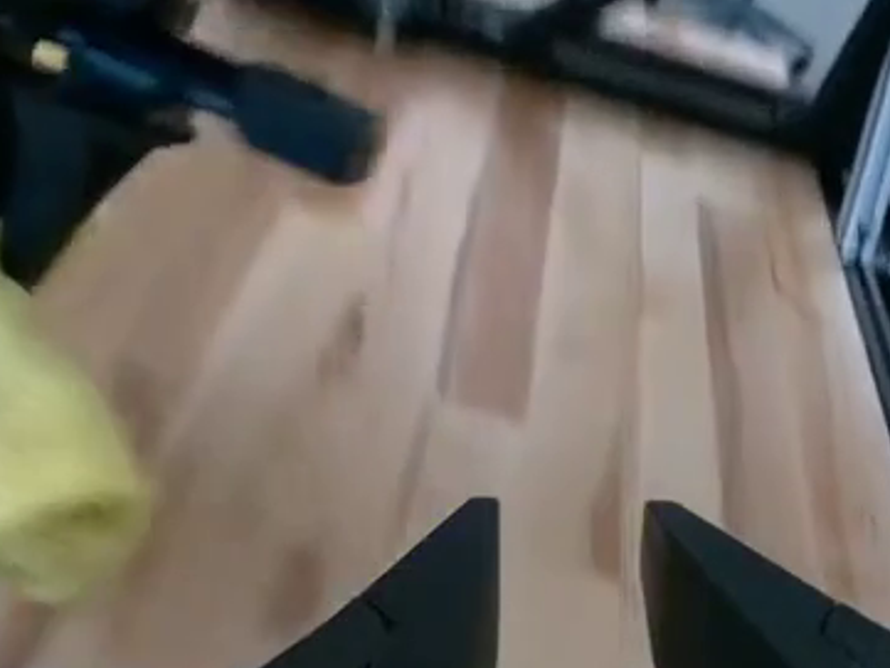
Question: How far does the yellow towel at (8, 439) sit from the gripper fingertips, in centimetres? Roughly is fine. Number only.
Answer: 16

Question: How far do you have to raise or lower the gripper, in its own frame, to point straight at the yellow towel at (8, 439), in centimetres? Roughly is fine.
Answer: down: 2

